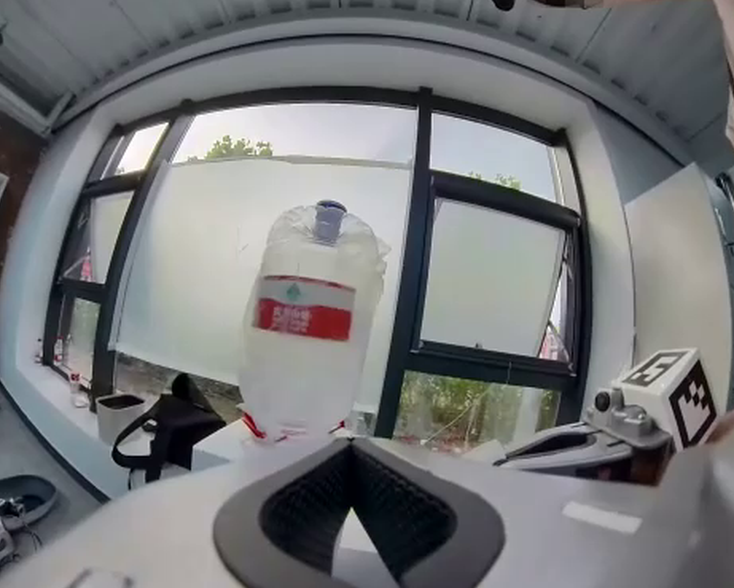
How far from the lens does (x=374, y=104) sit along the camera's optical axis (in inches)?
53.01

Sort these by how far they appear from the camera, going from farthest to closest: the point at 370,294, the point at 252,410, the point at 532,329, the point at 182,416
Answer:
the point at 532,329, the point at 182,416, the point at 370,294, the point at 252,410

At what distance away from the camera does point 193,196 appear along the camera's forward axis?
4.060 feet

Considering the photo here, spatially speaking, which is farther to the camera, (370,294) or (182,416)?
(182,416)

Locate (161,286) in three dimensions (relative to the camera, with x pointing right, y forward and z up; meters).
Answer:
(-1.186, 1.134, 0.079)

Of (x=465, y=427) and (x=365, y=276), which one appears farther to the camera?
(x=465, y=427)

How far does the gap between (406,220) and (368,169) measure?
0.395m

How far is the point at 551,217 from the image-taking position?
1.108 meters

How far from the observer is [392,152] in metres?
1.256

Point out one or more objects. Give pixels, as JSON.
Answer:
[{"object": "big clear bottle", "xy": [308, 316]}]

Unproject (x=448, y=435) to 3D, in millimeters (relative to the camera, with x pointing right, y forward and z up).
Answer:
(414, 1037, -695)

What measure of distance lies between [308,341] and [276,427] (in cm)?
17.1

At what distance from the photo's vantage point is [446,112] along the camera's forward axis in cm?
132.3

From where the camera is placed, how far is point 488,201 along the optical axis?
1.127m

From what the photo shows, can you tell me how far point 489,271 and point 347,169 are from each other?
35.51 inches

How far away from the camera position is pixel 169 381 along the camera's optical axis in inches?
40.74

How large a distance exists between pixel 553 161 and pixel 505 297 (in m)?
1.049

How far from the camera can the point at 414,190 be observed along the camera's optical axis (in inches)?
42.83
